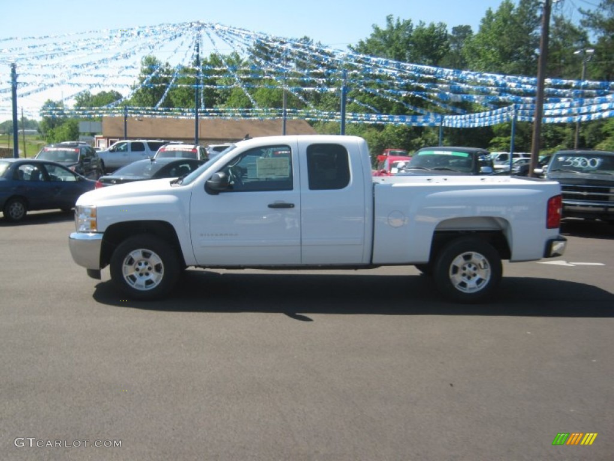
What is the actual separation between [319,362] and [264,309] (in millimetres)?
1860

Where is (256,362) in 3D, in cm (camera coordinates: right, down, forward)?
(-45, 119, 554)

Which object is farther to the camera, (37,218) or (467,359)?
(37,218)

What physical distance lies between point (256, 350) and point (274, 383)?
823 millimetres

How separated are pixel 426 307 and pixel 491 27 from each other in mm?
65418

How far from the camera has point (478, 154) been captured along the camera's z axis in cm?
1520

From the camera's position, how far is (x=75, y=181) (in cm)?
1631

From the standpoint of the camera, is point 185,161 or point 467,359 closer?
point 467,359

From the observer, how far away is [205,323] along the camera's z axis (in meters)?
6.71

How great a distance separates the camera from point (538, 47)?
58969 millimetres

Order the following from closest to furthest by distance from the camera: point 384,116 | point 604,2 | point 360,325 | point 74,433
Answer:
point 74,433
point 360,325
point 384,116
point 604,2

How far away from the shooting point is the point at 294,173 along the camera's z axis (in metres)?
7.35

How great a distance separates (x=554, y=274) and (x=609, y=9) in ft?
156

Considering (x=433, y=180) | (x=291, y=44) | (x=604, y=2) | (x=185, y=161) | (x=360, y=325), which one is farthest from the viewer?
(x=604, y=2)

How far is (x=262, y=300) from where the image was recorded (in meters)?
7.75

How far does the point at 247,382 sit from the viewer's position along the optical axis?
508 centimetres

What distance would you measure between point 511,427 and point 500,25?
2649 inches

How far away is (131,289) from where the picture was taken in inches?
293

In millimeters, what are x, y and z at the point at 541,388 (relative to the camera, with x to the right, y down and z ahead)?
(1928, 1298, 5066)

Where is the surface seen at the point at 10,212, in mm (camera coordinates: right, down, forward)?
(-7059, -421, 14688)

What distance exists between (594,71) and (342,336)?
46.3 m

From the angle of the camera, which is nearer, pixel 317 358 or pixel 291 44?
pixel 317 358

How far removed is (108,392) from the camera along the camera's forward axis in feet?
15.8
